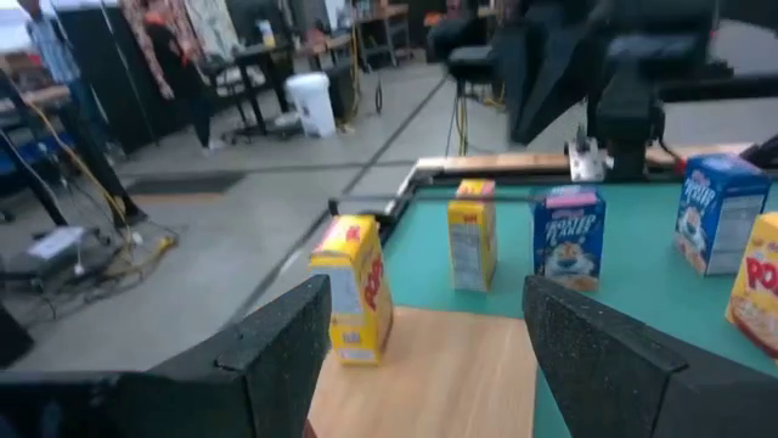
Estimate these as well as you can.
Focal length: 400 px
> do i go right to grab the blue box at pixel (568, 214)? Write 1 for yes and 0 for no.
1
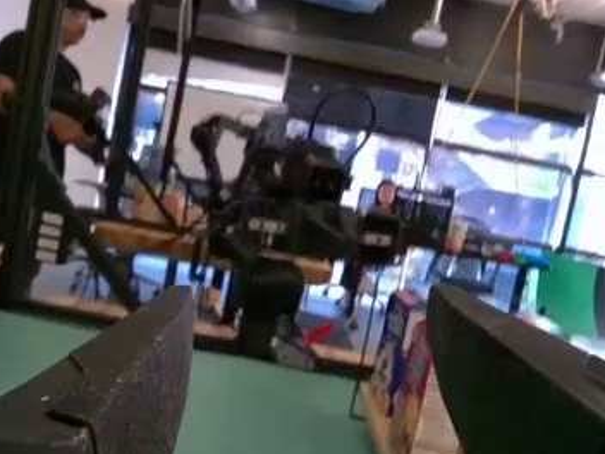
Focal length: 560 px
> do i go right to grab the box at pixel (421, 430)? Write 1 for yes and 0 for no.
1
